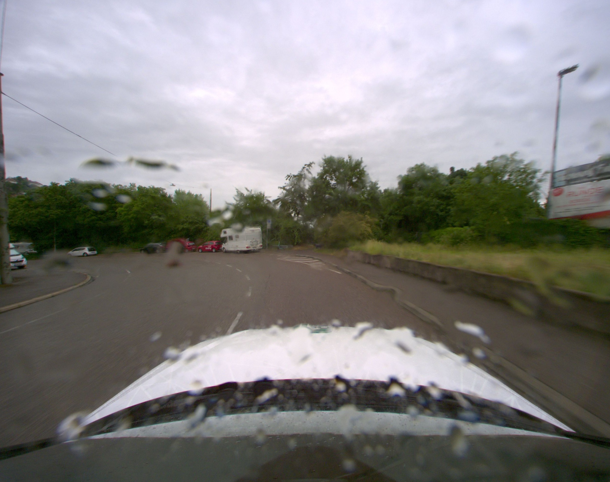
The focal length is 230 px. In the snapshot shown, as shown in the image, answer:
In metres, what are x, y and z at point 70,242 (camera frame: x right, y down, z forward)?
(-42.63, 0.54, 40.79)

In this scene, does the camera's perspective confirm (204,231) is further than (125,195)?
No

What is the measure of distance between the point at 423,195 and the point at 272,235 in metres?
19.1

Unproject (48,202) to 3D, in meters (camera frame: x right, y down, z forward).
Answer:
(-41.54, -5.82, 36.33)

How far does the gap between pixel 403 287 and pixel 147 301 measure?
24.5ft

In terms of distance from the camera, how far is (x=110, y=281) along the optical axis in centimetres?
1234

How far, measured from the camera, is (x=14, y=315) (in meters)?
6.02

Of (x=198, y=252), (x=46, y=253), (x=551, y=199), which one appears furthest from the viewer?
(x=46, y=253)

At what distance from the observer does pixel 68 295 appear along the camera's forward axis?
8.78 metres

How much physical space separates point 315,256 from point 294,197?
15.4 m

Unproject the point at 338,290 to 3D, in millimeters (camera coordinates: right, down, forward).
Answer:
(858, 1460, 6662)

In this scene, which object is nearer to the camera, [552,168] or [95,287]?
[95,287]

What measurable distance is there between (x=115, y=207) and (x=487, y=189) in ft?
169

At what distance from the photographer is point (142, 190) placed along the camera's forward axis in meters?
39.1

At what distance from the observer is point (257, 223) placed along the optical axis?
33.4 meters

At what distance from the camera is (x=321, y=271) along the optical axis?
35.4 feet

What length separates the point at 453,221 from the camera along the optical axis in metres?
21.2

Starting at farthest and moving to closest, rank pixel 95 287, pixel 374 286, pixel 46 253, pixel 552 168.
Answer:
1. pixel 46 253
2. pixel 552 168
3. pixel 95 287
4. pixel 374 286

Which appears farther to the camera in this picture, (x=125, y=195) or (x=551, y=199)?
(x=125, y=195)

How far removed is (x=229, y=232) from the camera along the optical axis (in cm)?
2738

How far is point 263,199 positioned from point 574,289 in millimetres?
34326

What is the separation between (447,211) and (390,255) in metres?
15.4

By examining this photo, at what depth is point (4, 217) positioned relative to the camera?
1162cm
